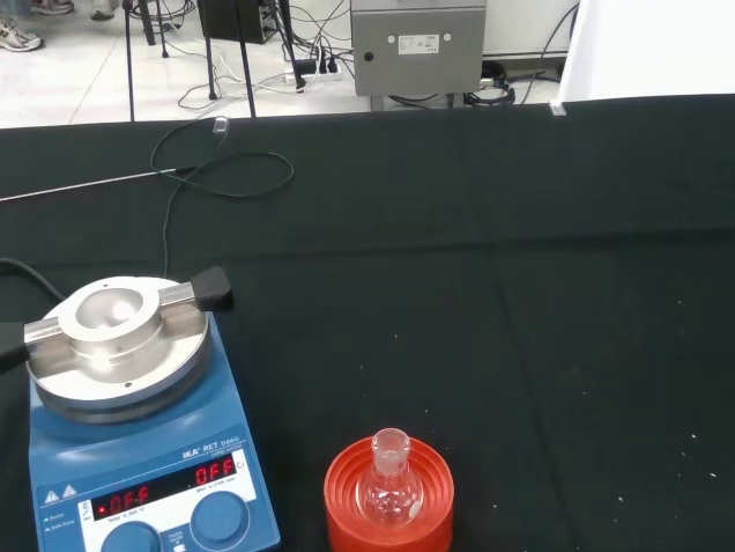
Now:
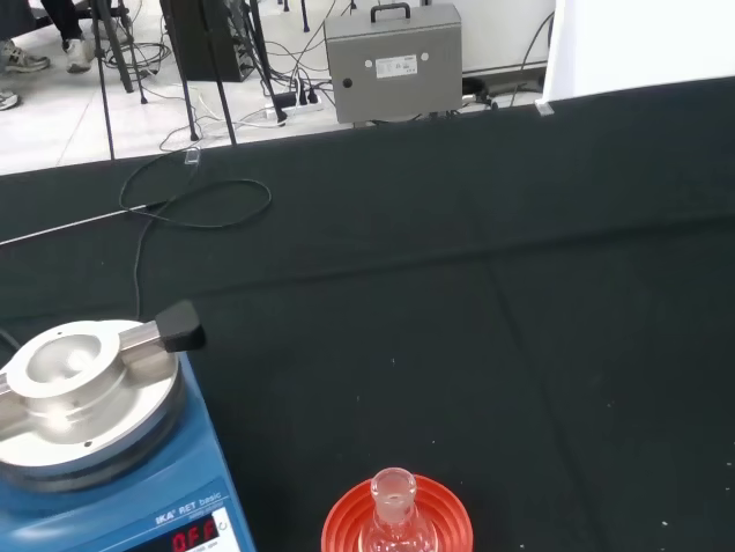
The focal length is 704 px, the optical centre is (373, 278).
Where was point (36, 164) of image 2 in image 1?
[56, 109]
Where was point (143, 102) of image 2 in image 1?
[165, 56]
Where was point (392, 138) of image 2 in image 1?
[411, 125]
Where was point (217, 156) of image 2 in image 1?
[244, 128]
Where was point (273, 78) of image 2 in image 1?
[295, 43]
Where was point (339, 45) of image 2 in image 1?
[364, 18]
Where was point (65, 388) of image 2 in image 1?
[111, 334]
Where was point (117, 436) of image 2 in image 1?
[153, 380]
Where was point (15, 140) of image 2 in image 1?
[36, 83]
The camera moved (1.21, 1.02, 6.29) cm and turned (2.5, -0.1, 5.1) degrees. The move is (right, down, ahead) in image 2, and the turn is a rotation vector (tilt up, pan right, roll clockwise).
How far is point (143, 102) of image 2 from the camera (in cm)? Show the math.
Match in image 1: (165, 56)
Lens distortion: small
Corrected for the turn = (165, 56) rotated by (-2.5, 0.1, -5.1) degrees = (152, 108)
Parallax in x = 152 - 143 = 9 px, too small to triangulate
Depth ≈ 291.6 cm
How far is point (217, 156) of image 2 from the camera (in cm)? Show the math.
Match in image 1: (244, 128)
Lens distortion: small
Corrected for the turn = (244, 128) rotated by (-2.5, 0.1, -5.1) degrees = (235, 172)
Parallax in x = 235 - 217 = 18 px
Pixels from centre = 235 - 373 = -138 px
Depth = (focal length * move right - pixels from centre * move ahead) / parallax = (704 * 1.21 - (-138) * 6.29) / 18 = (851.84 - (-868.02)) / 18 = 1719.86 / 18 = 95.5 cm
